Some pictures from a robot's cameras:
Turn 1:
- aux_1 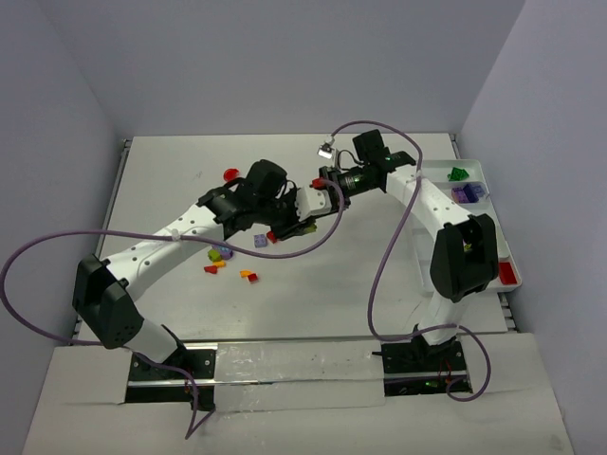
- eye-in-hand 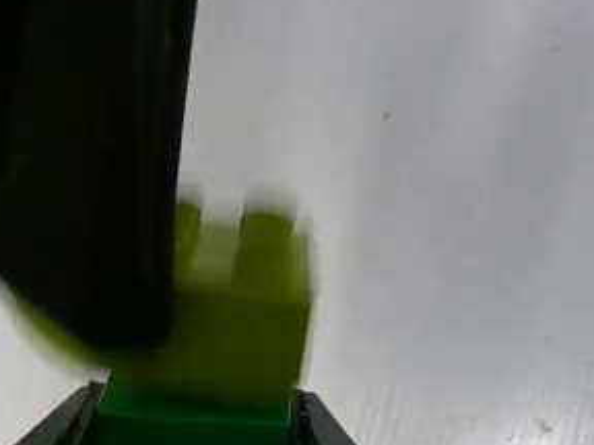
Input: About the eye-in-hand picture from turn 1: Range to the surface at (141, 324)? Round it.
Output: Roughly 4 inches
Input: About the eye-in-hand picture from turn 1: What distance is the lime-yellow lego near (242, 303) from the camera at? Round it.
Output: Roughly 5 inches
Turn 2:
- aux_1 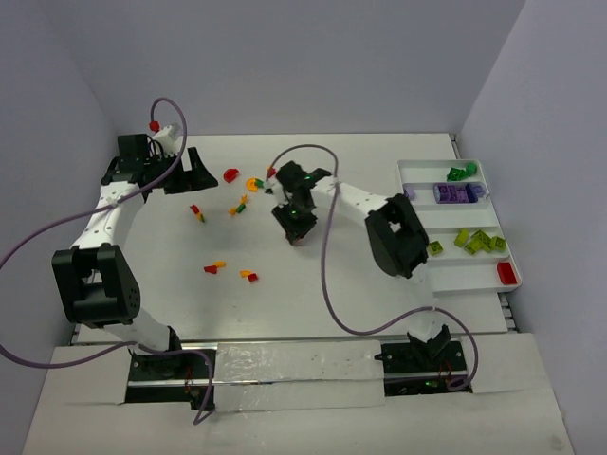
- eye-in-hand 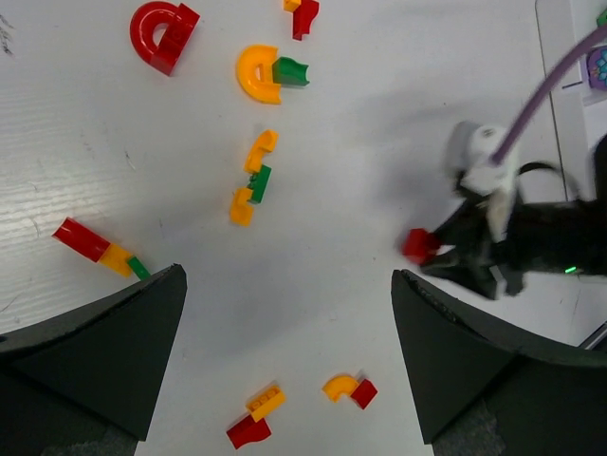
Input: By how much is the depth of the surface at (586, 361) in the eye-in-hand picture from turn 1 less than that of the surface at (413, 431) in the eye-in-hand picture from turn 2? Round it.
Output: 4 inches
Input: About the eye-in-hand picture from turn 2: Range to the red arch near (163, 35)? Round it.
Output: Roughly 11 inches
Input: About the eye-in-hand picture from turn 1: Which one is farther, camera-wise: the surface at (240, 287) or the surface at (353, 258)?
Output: The surface at (353, 258)
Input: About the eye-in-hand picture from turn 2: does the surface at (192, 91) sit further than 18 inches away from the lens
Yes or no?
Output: No
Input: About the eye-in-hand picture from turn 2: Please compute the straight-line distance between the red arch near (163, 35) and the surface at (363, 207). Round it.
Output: Roughly 9 inches
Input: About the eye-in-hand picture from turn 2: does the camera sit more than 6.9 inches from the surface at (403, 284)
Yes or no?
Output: No
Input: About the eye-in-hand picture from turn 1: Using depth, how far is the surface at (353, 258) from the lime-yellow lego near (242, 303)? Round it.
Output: Roughly 8 inches
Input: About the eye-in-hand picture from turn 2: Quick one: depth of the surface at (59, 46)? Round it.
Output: Roughly 10 inches
